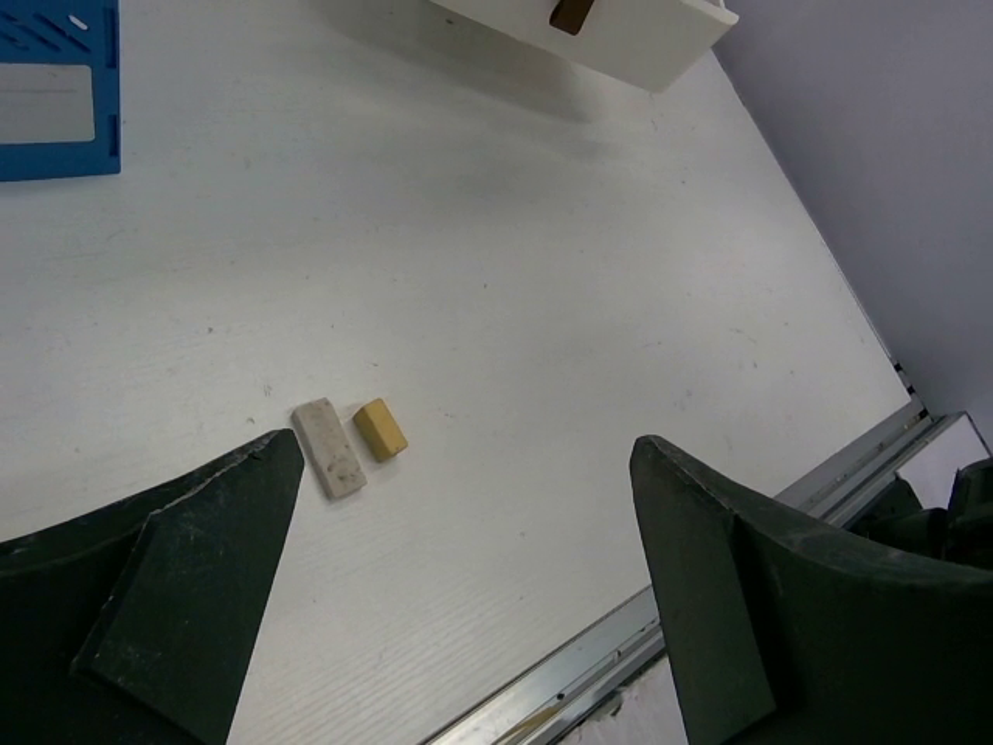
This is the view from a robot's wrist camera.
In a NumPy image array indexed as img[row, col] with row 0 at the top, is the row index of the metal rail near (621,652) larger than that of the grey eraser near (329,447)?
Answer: yes
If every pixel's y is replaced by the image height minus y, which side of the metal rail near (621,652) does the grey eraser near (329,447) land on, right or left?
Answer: left
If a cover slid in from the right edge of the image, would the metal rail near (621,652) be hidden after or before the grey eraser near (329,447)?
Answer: before
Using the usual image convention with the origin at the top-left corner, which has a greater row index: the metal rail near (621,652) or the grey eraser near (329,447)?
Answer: the metal rail
